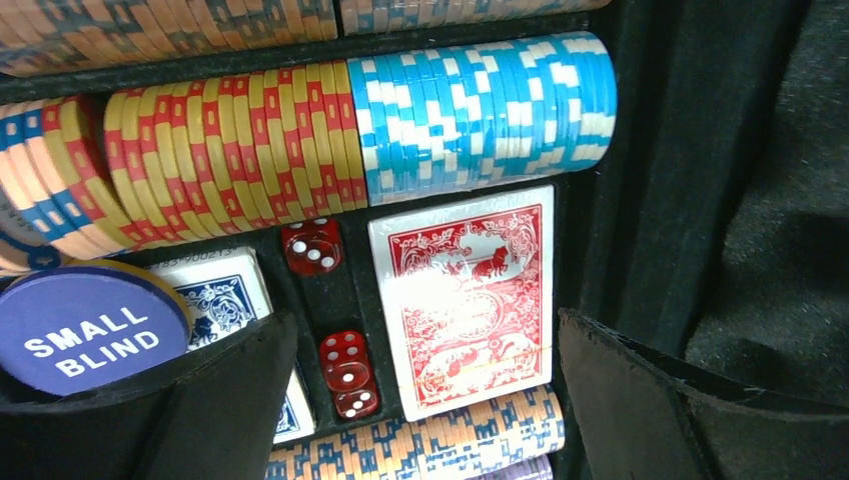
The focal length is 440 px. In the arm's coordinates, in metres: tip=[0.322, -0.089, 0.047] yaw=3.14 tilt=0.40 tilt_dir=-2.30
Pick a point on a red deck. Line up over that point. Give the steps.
Red deck: at (466, 301)
Going straight down, the gripper lands at: (418, 301)
Offset right in the image ≈ 0.018 m
Offset up in the image ≈ -0.004 m
Image right, in the arm's axes = (cos(yaw), sin(yaw)) = (cos(3.14), sin(3.14)) = (-1.000, 0.002)
Image up, in the arm's axes = (-sin(yaw), cos(yaw)) = (-0.002, -1.000)
Move = offset right * image right + offset up * image up = 0.018 * (-1.000, 0.002) + (-0.004) * (-0.002, -1.000) = (-0.018, 0.004) m
Goal = tip + move = (0.322, -0.089) + (-0.018, 0.004) = (0.304, -0.085) m
Distance to move = sqrt((-0.018)^2 + 0.004^2) = 0.018 m
Lined up to begin with (within 0.02 m)? 0.018 < 0.02, so yes
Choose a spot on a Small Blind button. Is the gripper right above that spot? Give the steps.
Small Blind button: at (85, 335)
Going straight down, the gripper lands at: (418, 301)
Offset right in the image ≈ -0.099 m
Offset up in the image ≈ 0.014 m (measured in the arm's xy plane; from this camera angle, the point appears below the landing spot)
Image right, in the arm's axes = (cos(yaw), sin(yaw)) = (cos(3.14), sin(3.14)) = (-1.000, 0.002)
Image up, in the arm's axes = (-sin(yaw), cos(yaw)) = (-0.002, -1.000)
Move = offset right * image right + offset up * image up = -0.099 * (-1.000, 0.002) + 0.014 * (-0.002, -1.000) = (0.099, -0.014) m
Goal = tip + move = (0.322, -0.089) + (0.099, -0.014) = (0.421, -0.103) m
Distance to move = sqrt(0.099^2 + (-0.014)^2) = 0.100 m
Lined up (within 0.02 m)? 0.100 >= 0.02, so no
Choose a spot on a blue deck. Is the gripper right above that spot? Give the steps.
Blue deck: at (225, 290)
Going straight down, the gripper lands at: (418, 301)
Offset right in the image ≈ -0.062 m
Offset up in the image ≈ 0.017 m
Image right, in the arm's axes = (cos(yaw), sin(yaw)) = (cos(3.14), sin(3.14)) = (-1.000, 0.002)
Image up, in the arm's axes = (-sin(yaw), cos(yaw)) = (-0.002, -1.000)
Move = offset right * image right + offset up * image up = -0.062 * (-1.000, 0.002) + 0.017 * (-0.002, -1.000) = (0.062, -0.017) m
Goal = tip + move = (0.322, -0.089) + (0.062, -0.017) = (0.384, -0.106) m
Distance to move = sqrt(0.062^2 + (-0.017)^2) = 0.064 m
Lined up (within 0.02 m)? 0.064 >= 0.02, so no
